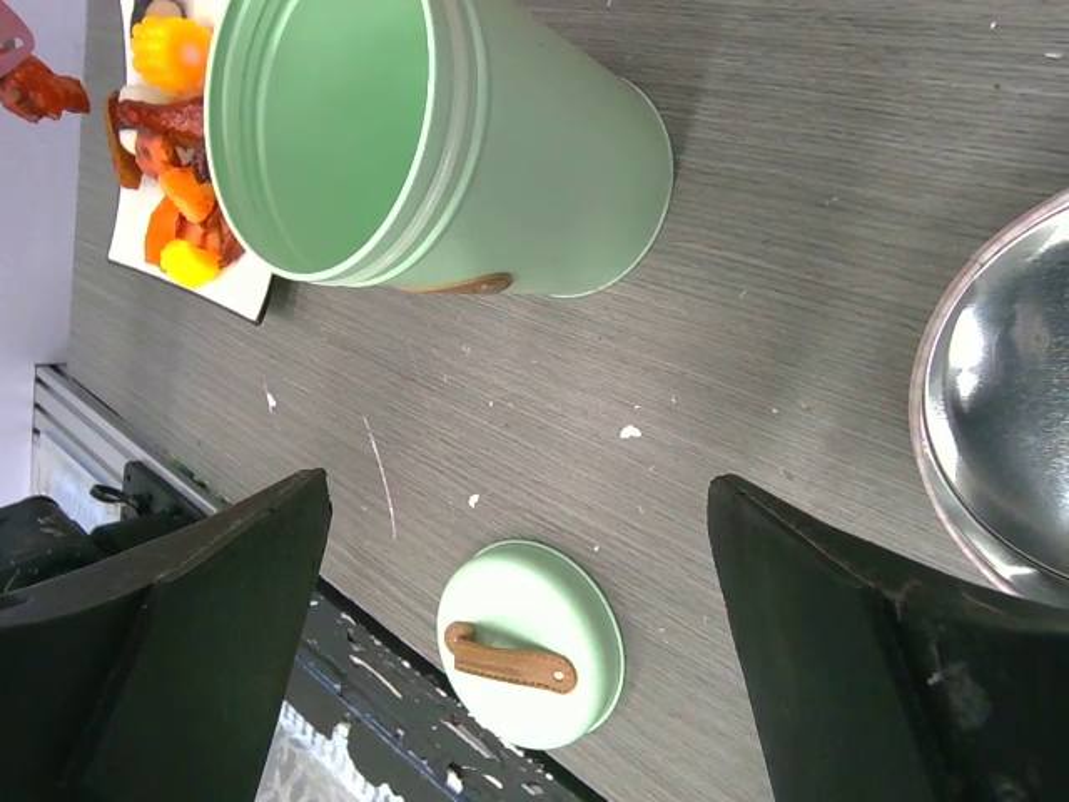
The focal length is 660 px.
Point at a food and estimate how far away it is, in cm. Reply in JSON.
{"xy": [35, 92], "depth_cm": 35.0}
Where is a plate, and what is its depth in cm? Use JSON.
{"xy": [239, 291], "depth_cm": 44.3}
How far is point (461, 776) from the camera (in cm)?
40.2
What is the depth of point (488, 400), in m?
0.359
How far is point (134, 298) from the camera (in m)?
0.563
